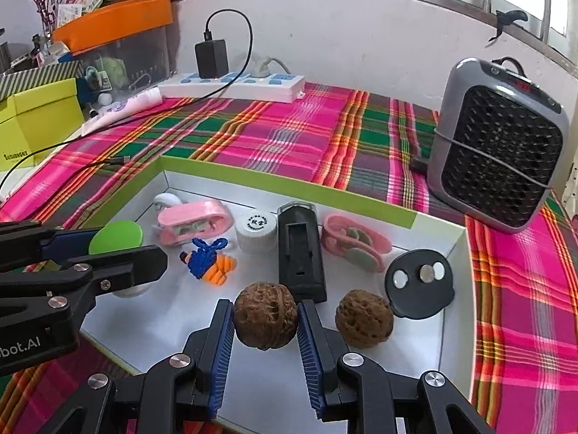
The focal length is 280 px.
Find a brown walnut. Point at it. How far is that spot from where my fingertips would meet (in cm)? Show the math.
Where the fingertips would meet: at (264, 314), depth ≈ 12.9 cm
Brown walnut: at (263, 319), depth ≈ 10.3 cm
Ahead = object depth − fingertip depth = 10.3 − 12.9 = -2.6 cm
Right of the fingertips ≈ -0.1 cm
Down from the fingertips ≈ -0.6 cm
Total distance = √(ahead² + right² + down²) = √((-2.6)² + (-0.1)² + (-0.6)²) = 2.7 cm
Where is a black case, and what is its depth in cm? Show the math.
Position in the image: (300, 252)
Edge pixels: (278, 255), (322, 251)
Span in pixels = √((322 − 278)² + (255 − 251)²) = 44 px
Physical span ≈ 2.5 cm
Depth = focal length × physical span / span in pixels = 280 × 2.5 / 44 = 15.9 cm
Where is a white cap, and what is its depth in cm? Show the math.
Position in the image: (258, 232)
Edge pixels: (255, 208), (255, 252)
Span in pixels = 252 − 208 = 44 px
Physical span ≈ 2.9 cm
Depth = focal length × physical span / span in pixels = 280 × 2.9 / 44 = 18.5 cm
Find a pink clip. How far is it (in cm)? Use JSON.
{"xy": [193, 218], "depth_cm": 17.3}
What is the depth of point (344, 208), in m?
0.172
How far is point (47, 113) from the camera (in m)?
0.313
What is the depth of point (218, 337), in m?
0.091
